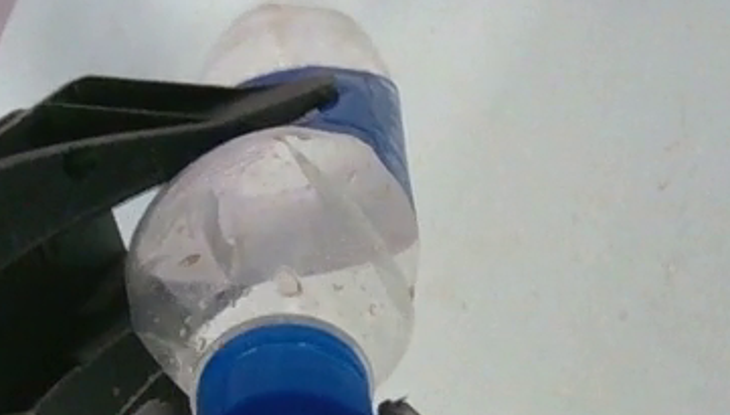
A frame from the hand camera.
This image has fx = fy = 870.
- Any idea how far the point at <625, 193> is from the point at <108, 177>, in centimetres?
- roughly 28.4 centimetres
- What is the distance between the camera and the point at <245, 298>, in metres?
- roughly 0.163 metres
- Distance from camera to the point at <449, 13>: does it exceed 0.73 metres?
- no
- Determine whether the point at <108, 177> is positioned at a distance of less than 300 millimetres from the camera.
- yes
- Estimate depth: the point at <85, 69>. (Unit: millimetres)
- roughly 635 millimetres
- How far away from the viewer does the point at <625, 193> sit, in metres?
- roughly 0.424 metres
